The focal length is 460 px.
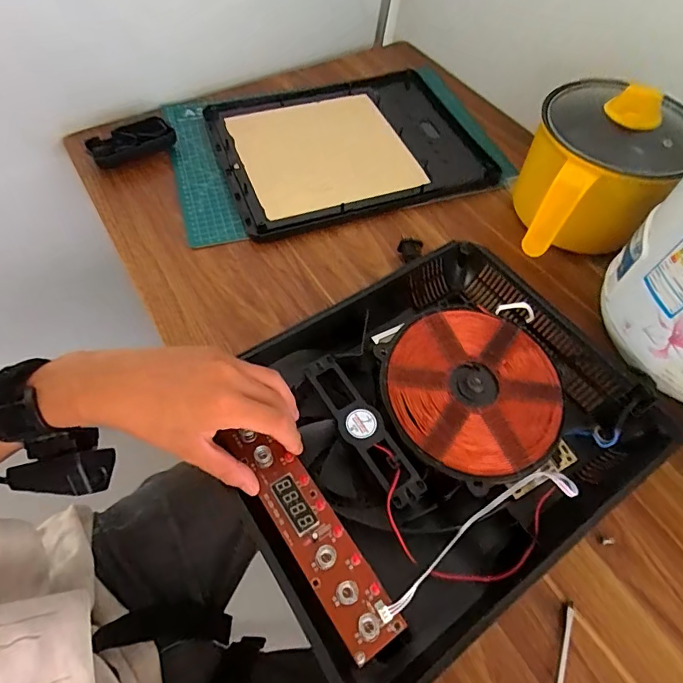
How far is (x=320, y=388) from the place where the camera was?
1.302ft

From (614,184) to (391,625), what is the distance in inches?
17.44

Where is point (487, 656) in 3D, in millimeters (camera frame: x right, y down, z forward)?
(104, 225, 327)

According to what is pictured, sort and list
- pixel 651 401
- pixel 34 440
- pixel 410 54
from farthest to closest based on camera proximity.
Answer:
1. pixel 410 54
2. pixel 651 401
3. pixel 34 440

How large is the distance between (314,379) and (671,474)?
1.091 feet

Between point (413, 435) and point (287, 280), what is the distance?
22.9 cm

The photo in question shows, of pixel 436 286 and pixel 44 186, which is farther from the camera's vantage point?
pixel 44 186

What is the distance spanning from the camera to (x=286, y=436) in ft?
1.088

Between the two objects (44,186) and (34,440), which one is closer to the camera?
(34,440)

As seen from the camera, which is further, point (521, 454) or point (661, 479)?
point (661, 479)

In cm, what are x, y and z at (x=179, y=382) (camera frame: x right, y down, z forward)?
(-10.8, 2.8, 30.5)

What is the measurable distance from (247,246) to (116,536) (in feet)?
1.145

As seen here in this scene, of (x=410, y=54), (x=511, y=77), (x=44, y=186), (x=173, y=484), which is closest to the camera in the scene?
(x=173, y=484)

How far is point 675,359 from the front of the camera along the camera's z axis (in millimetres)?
404

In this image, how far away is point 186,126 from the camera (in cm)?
65.2

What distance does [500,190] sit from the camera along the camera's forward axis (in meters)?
0.609

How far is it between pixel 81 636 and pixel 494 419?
33.1 cm

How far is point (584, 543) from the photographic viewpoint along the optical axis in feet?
1.219

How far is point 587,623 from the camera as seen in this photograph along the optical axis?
342 millimetres

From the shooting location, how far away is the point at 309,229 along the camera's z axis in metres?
0.544

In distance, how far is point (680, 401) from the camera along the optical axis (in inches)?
16.46

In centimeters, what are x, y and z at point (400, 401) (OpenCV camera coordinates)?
(4.9, 5.0, 38.4)

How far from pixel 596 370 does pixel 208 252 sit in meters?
0.433
